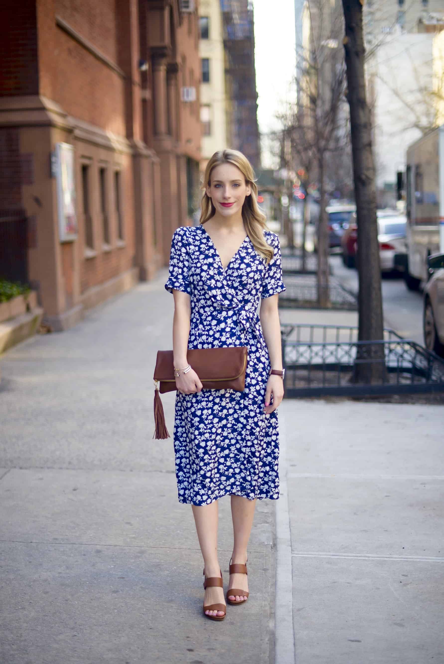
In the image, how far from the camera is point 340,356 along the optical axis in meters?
8.99

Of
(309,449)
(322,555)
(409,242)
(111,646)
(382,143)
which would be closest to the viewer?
(111,646)

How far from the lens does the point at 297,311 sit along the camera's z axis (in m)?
15.6

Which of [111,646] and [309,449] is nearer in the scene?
[111,646]

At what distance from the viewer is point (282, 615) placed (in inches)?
140

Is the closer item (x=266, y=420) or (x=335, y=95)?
(x=266, y=420)

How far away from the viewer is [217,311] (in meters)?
3.54

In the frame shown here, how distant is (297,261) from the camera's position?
28719mm

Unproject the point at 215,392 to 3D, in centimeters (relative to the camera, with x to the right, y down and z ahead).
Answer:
(-3, 25, 351)

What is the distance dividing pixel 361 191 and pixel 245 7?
19.5 metres

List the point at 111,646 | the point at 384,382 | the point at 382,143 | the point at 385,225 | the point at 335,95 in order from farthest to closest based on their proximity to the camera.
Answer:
the point at 382,143 > the point at 385,225 > the point at 335,95 > the point at 384,382 > the point at 111,646

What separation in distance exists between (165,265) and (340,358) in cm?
1878

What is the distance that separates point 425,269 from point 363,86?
8.40 meters

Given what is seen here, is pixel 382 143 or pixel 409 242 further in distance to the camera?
pixel 382 143

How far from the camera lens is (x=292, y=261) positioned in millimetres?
28891

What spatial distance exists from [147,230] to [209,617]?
18777 millimetres

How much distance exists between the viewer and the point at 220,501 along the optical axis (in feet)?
16.6

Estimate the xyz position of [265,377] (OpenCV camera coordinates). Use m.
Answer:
(0.19, 0.19, 3.60)

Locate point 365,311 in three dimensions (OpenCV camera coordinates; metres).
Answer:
(1.42, -0.20, 8.44)

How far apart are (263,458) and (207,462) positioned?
279 millimetres

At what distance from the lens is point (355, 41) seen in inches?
329

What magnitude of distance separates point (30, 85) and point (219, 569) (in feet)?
32.1

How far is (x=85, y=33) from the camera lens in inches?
621
